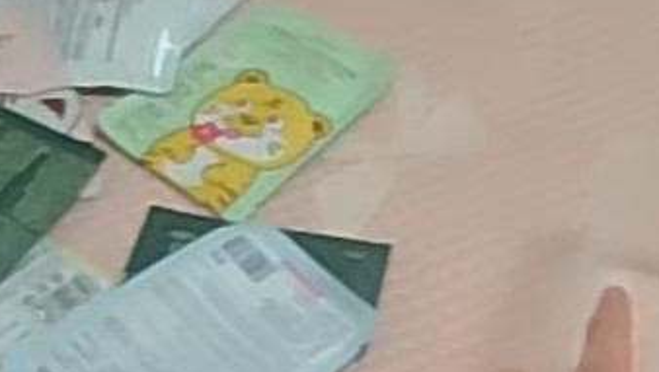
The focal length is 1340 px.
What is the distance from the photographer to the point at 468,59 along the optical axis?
2.604 ft

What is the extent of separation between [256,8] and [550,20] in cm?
18.1

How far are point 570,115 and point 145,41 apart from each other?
9.78 inches

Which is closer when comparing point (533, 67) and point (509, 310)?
point (509, 310)

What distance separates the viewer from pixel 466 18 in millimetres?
824

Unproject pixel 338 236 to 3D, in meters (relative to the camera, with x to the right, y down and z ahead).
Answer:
(0.005, 0.026, 0.693)

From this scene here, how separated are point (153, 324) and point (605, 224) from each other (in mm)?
241

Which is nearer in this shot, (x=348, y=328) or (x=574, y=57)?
(x=348, y=328)

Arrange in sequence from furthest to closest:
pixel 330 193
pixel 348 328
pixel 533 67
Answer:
pixel 533 67 > pixel 330 193 > pixel 348 328

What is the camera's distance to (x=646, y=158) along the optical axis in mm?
730

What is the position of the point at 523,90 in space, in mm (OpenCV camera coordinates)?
(112, -55, 772)

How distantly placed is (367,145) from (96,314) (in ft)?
0.597

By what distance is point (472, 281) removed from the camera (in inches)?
26.62

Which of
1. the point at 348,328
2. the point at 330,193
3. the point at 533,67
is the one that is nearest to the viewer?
the point at 348,328

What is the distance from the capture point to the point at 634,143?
74.0 centimetres

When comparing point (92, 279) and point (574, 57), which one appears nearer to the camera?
point (92, 279)

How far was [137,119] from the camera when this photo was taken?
743 millimetres

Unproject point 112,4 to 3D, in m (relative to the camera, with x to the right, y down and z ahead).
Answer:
(-0.129, -0.108, 0.797)

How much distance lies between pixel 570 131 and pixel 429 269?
0.426 feet

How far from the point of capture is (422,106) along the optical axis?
0.766 m

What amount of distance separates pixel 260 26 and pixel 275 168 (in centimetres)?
11.1

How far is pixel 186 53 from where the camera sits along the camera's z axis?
2.555ft

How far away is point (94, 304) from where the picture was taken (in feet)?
2.167
